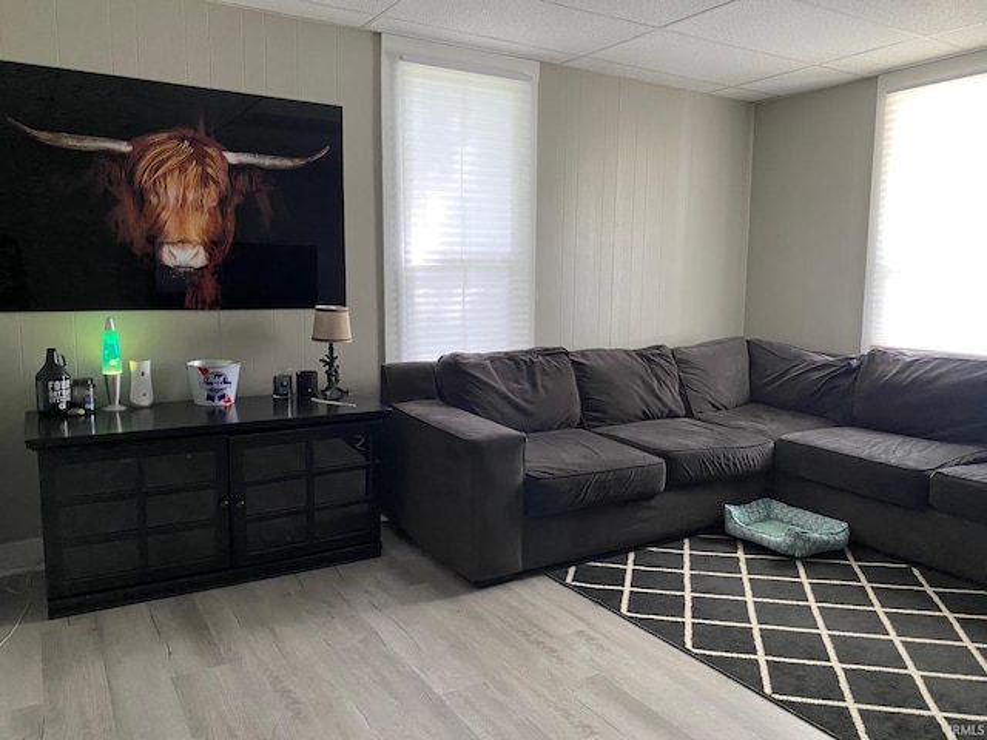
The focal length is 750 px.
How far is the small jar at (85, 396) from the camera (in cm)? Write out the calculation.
Endpoints: (85, 377), (86, 414)
True size ≈ 14.8 cm
Size in the image = √((86 - 85)² + (414 - 377)²) = 37 px
Depth = focal length · true size / size in the image = 750 · 14.8 / 37 = 300.0 cm
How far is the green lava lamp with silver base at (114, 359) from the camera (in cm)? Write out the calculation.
Endpoints: (108, 317), (114, 412)
True size ≈ 38.6 cm
Size in the image = √((114 - 108)² + (412 - 317)²) = 95 px
Depth = focal length · true size / size in the image = 750 · 38.6 / 95 = 304.7 cm
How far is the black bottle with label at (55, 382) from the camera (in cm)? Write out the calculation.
Endpoints: (52, 347), (52, 416)
True size ≈ 26.3 cm
Size in the image = 416 - 347 = 69 px
Depth = focal length · true size / size in the image = 750 · 26.3 / 69 = 285.9 cm
